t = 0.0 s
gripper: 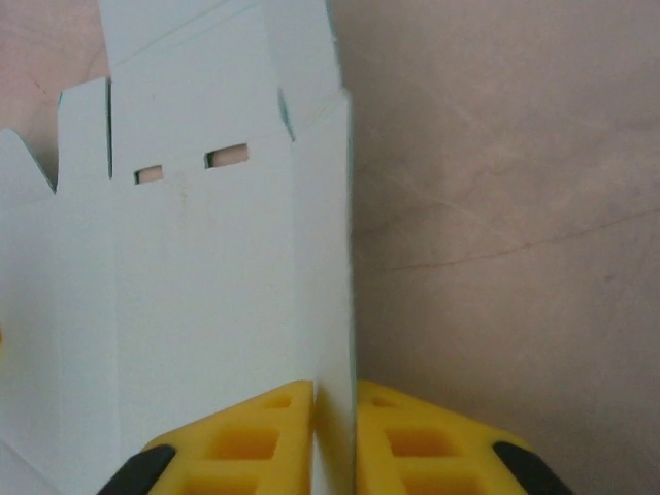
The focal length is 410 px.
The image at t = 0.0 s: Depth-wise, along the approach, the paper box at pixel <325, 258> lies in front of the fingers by 2.3 centimeters.
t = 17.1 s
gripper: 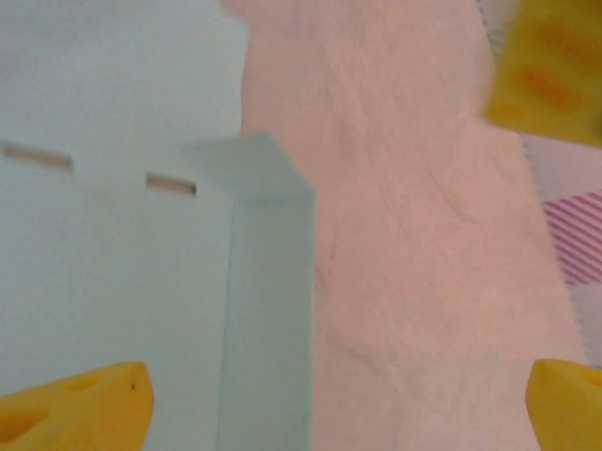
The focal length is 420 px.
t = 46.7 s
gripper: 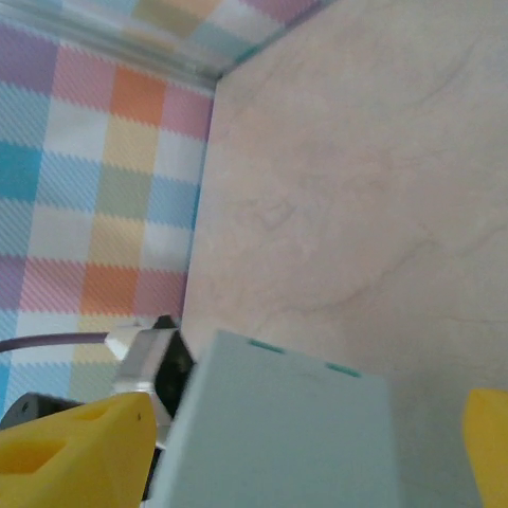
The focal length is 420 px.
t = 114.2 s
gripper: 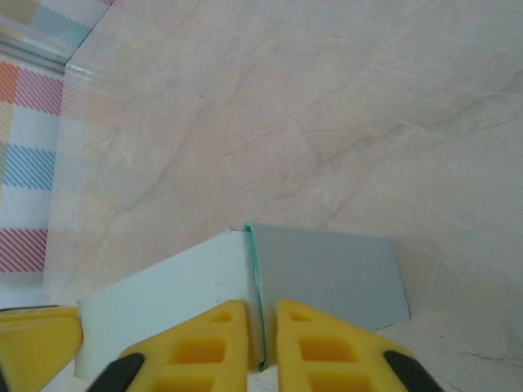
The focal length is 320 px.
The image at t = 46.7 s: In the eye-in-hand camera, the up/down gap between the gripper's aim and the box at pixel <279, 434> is 7.8 centimeters down.
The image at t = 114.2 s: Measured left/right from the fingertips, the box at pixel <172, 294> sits 3.3 centimeters to the left.
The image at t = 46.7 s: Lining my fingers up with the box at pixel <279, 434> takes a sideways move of 1.1 centimeters to the left.
